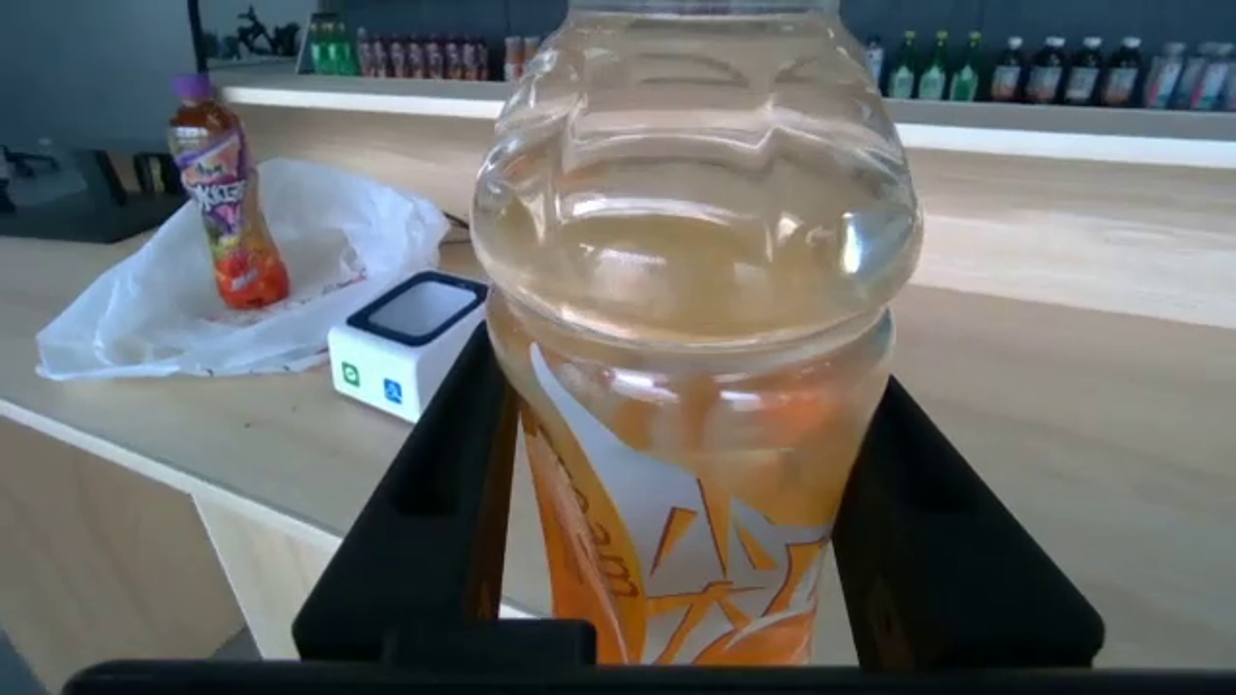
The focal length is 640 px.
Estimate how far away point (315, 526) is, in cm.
38.1
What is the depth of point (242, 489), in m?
0.411
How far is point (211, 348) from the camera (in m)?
0.509
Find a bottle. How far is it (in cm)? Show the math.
Position in the image: (203, 128)
Edge pixels: (187, 76), (258, 308)
Span in the image = sqrt((258 - 187)^2 + (308 - 76)^2) = 243 px
Real span ≈ 22.0 cm
Depth = focal length * real span / span in the image = 640 * 22.0 / 243 = 57.9 cm
